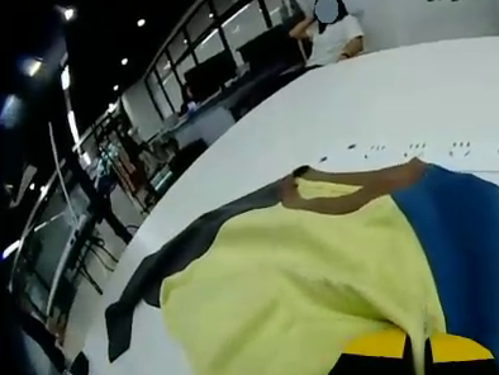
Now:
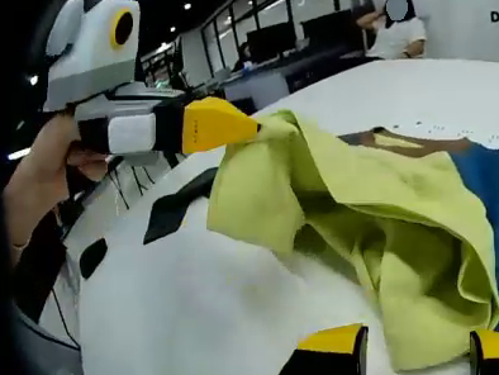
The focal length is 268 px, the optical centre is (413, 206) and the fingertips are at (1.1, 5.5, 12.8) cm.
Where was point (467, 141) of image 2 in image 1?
[419, 163]
